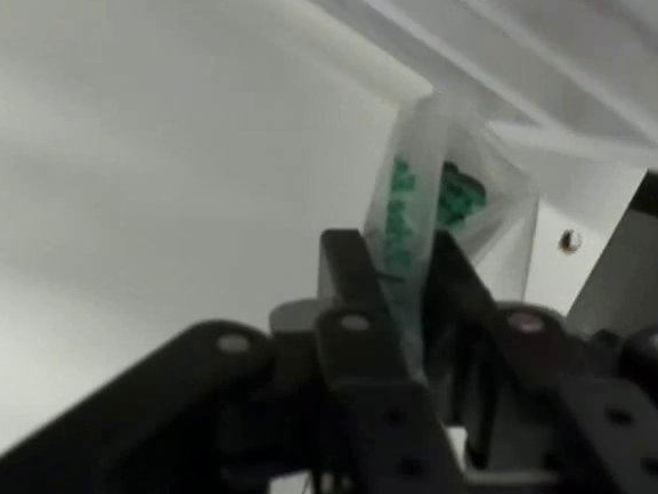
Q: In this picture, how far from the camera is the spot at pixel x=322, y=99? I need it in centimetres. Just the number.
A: 33.1
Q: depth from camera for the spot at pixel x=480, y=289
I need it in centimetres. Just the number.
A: 14.5
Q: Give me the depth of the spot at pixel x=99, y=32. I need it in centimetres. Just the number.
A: 29.5
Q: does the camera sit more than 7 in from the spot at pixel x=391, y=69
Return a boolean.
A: true
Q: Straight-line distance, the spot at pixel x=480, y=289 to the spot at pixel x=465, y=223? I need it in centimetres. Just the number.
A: 5.1
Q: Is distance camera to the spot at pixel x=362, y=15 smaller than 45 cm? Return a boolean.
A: true
